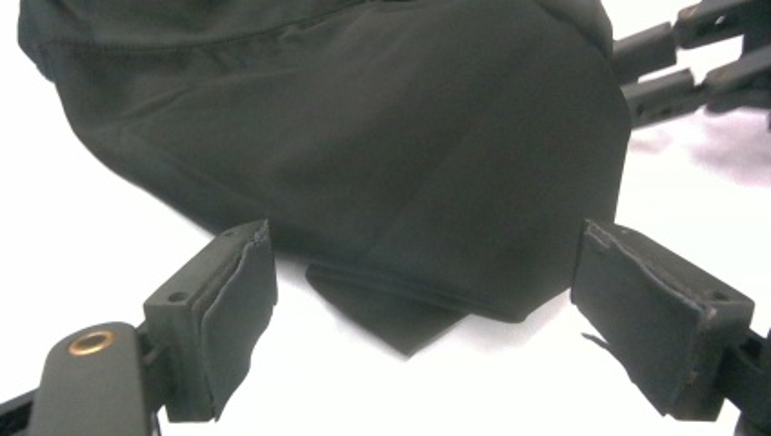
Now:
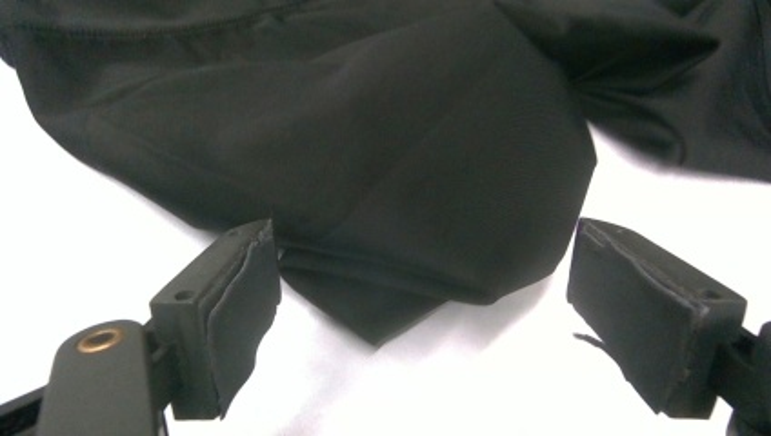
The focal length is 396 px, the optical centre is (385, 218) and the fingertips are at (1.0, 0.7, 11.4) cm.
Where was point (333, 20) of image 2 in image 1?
[357, 32]
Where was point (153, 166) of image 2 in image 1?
[183, 183]
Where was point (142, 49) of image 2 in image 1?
[173, 64]
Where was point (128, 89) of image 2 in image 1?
[158, 103]
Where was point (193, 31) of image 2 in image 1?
[221, 44]
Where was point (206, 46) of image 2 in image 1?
[235, 56]
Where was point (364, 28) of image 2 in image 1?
[388, 34]
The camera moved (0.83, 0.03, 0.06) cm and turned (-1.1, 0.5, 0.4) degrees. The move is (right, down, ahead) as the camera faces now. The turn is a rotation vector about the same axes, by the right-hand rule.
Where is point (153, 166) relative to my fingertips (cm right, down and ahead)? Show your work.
Match in image 1: (183, 183)
Lens distortion: small
Without the rotation = (183, 183) rotated by (1.1, -0.5, -0.4) degrees = (178, 177)
Parallax in x = 178 - 153 = 25 px
Pixels from centre = 178 - 385 = -207 px
Depth = (focal length * move right - pixels from centre * move ahead) / parallax = (396 * 0.83 - (-207) * 0.06) / 25 = (328.68 - (-12.42)) / 25 = 341.1 / 25 = 13.6 cm
Right of the camera = (x - centre x) * depth / focal length = (153 - 385) * 13.6 / 396 = -8.0 cm
Down from the camera = (y - centre y) * depth / focal length = (166 - 218) * 13.6 / 396 = -1.8 cm
Offset = (right, down, depth) - fingertips = (-8.0, -1.8, 13.6) - (1.0, 0.7, 11.4) = (-9.0, -2.5, 2.2) cm
Between the fingers? no
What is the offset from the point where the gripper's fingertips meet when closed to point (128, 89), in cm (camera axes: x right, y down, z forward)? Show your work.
Match in image 1: (158, 103)
Lens distortion: small
Without the rotation = (158, 103) rotated by (1.1, -0.5, -0.4) degrees = (151, 96)
Parallax in x = 151 - 128 = 23 px
Pixels from centre = 151 - 385 = -234 px
Depth = (focal length * move right - pixels from centre * move ahead) / parallax = (396 * 0.83 - (-234) * 0.06) / 23 = (328.68 - (-14.04)) / 23 = 342.72 / 23 = 14.9 cm
Right of the camera = (x - centre x) * depth / focal length = (128 - 385) * 14.9 / 396 = -9.7 cm
Down from the camera = (y - centre y) * depth / focal length = (89 - 218) * 14.9 / 396 = -4.9 cm
Offset = (right, down, depth) - fingertips = (-9.7, -4.9, 14.9) - (1.0, 0.7, 11.4) = (-10.7, -5.6, 3.5) cm
Between the fingers? no
